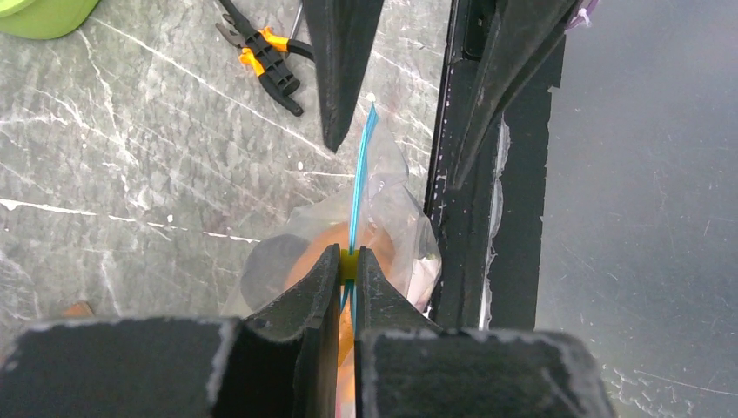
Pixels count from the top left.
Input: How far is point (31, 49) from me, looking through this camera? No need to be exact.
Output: around 401mm
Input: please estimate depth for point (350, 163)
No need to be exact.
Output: around 394mm
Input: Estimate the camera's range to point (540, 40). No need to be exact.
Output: around 108mm
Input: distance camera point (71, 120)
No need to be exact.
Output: around 391mm
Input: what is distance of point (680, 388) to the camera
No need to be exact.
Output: around 369mm
